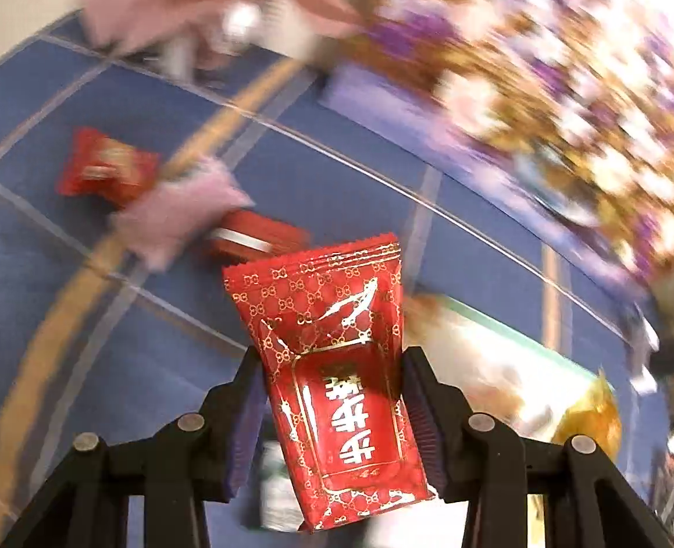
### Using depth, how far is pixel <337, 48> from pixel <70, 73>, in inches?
Approx. 13.8in

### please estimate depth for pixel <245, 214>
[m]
Approx. 0.260m

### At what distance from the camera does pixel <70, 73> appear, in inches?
Approx. 11.4in

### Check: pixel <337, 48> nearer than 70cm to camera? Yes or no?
Yes

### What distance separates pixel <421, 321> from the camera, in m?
Approx. 0.250m

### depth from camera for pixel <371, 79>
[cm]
Approx. 35.9cm

